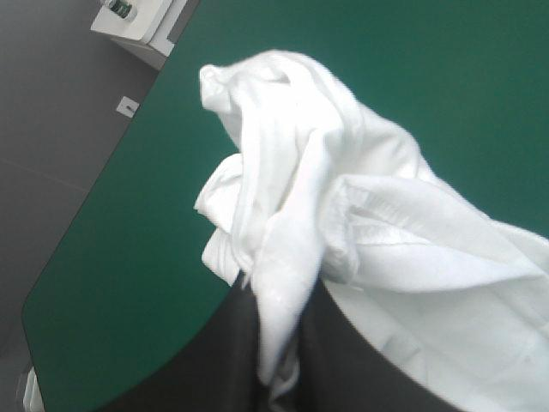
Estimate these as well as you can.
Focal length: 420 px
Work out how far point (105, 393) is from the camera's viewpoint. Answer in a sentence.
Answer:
It's about 0.488 m away.
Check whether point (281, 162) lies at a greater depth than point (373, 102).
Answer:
No.
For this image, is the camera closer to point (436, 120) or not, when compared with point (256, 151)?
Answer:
No.
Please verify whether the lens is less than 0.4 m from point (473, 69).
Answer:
Yes.
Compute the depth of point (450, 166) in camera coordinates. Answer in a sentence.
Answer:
It's 0.314 m away.
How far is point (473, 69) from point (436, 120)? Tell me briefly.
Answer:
Close to 0.047 m.
